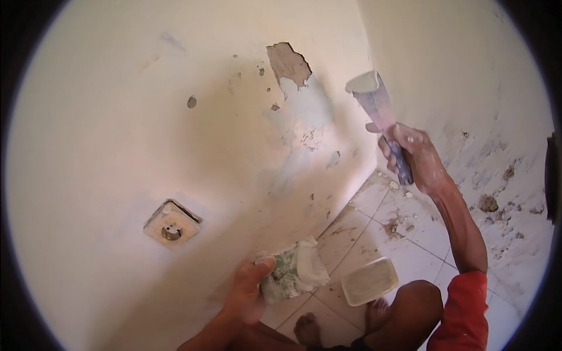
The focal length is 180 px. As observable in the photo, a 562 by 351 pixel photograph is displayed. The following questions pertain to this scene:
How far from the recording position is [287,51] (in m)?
0.264

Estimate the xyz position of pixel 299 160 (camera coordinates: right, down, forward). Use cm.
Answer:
(3.5, -4.2, 41.4)

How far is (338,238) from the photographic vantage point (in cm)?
71.8

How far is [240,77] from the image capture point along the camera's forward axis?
0.766 ft

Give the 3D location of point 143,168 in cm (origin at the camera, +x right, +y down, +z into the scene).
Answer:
(-19.2, -1.4, 19.3)

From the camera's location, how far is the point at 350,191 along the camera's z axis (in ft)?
2.459

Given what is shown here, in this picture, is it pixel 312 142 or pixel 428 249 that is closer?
pixel 312 142

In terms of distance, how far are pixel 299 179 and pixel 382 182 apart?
1.752ft

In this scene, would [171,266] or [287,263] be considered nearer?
[287,263]

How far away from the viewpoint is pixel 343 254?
668mm

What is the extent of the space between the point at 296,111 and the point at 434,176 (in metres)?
0.275

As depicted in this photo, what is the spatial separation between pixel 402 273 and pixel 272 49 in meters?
0.786

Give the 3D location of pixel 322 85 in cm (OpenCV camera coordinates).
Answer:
(8.3, -20.1, 34.7)

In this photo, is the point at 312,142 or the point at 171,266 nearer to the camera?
the point at 171,266

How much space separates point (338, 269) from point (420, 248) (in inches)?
14.28

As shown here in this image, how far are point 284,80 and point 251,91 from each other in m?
0.073

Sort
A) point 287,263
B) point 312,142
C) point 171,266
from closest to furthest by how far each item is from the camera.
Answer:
point 287,263, point 171,266, point 312,142

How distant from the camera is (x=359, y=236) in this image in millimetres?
686

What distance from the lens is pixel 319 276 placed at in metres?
0.218

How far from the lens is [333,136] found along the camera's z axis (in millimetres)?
453

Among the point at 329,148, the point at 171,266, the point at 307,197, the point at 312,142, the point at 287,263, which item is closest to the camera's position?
the point at 287,263

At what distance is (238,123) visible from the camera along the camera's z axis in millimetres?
271

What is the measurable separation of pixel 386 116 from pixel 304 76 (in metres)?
0.184
